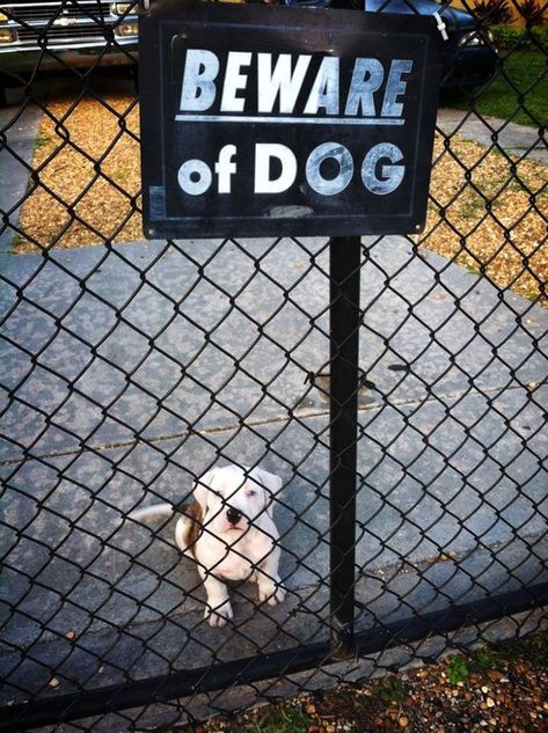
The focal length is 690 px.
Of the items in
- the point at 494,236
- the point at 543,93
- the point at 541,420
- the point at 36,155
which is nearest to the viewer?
the point at 541,420

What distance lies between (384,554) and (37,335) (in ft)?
8.21

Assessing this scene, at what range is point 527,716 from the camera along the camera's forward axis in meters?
2.12

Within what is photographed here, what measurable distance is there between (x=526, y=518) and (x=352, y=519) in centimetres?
112

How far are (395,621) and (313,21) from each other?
190 cm

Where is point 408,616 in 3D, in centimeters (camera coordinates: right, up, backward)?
(48, -89, -245)

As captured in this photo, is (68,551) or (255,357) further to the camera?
(255,357)

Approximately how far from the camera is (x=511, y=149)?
24.3ft

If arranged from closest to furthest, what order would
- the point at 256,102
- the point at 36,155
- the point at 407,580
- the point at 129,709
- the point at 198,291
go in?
the point at 256,102 < the point at 129,709 < the point at 407,580 < the point at 198,291 < the point at 36,155

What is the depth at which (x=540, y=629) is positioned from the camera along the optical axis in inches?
95.0

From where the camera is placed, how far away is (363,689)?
2217 mm

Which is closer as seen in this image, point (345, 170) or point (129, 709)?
point (345, 170)

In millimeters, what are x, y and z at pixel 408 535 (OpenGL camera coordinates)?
(535, -674, -2754)

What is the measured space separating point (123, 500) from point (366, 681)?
124 cm

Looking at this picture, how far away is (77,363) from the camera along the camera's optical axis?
3.84m

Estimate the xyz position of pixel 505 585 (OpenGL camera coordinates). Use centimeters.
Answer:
(86, -81, -256)

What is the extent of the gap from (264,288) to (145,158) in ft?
10.9

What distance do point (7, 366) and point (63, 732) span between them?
2.22 m

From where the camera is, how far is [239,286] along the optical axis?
482cm

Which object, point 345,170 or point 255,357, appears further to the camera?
point 255,357

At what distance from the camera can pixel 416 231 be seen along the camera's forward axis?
1.62m

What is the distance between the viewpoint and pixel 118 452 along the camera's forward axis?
3.20 m

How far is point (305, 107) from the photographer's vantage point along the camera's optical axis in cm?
142
